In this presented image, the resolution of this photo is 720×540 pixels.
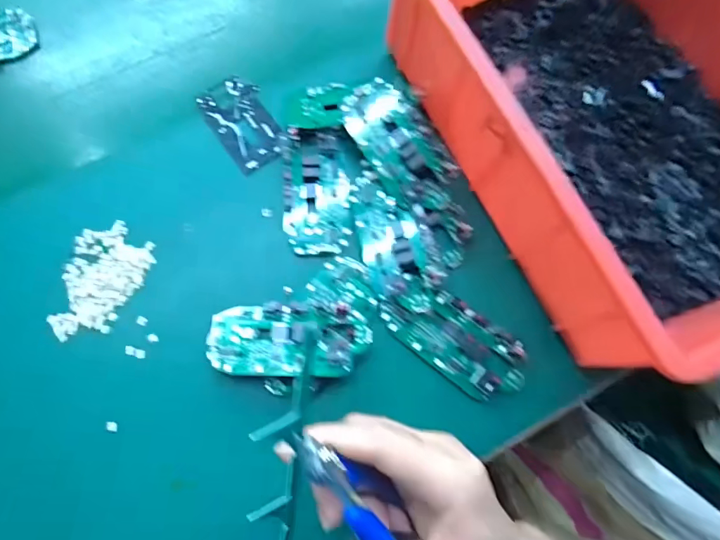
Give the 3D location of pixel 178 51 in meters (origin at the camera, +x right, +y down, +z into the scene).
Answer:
(-0.145, -0.175, 0.329)

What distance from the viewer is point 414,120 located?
0.300m

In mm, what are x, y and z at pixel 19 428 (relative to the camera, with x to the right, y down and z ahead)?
(-226, 106, 263)

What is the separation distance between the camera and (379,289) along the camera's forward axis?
0.940 feet

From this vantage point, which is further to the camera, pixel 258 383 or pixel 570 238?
pixel 258 383

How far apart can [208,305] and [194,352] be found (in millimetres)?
31

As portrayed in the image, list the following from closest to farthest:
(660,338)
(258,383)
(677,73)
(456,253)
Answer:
1. (660,338)
2. (258,383)
3. (456,253)
4. (677,73)

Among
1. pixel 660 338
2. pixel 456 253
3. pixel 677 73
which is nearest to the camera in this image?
pixel 660 338

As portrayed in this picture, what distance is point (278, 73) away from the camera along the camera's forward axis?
32.5 cm

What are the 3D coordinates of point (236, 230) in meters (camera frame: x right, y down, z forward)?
(-0.086, -0.027, 0.288)

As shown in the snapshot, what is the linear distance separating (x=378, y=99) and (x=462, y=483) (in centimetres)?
23.9

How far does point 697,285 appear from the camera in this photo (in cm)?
29.4

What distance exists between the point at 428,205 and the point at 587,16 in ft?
0.662

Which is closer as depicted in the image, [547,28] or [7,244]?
[7,244]

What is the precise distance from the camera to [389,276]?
0.287 m

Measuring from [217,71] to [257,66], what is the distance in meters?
0.031

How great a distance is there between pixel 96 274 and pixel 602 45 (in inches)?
15.78

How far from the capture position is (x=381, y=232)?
11.50 inches

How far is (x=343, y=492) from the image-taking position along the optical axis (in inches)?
6.87

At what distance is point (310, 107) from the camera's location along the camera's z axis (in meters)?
0.309

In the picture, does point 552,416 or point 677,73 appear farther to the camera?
point 677,73

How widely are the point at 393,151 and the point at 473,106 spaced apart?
0.185 ft

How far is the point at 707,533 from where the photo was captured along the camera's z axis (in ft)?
1.520
